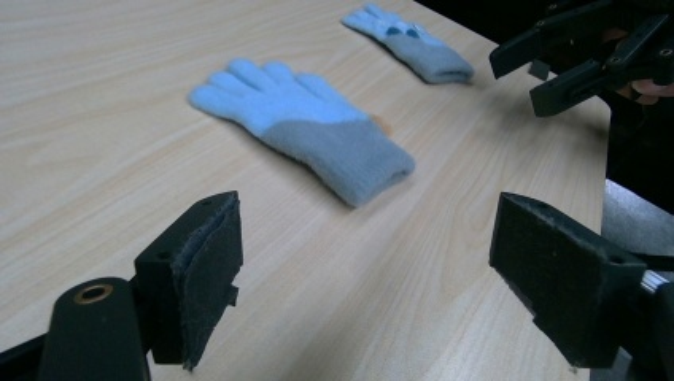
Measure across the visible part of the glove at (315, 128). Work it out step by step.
True span ≈ 13.0 cm
Opposite edges: (224, 71), (398, 180)
Span in pixels = √((398 − 224)² + (180 − 71)²) = 205 px
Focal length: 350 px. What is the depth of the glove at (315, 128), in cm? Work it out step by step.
Distance = focal length × true span / span in pixels = 350 × 13.0 / 205 = 22.2 cm
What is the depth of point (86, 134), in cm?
16.8
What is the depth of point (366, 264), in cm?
15.8
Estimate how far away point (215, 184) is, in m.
0.167
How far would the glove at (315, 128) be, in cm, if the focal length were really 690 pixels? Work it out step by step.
Distance = focal length × true span / span in pixels = 690 × 13.0 / 205 = 43.8 cm
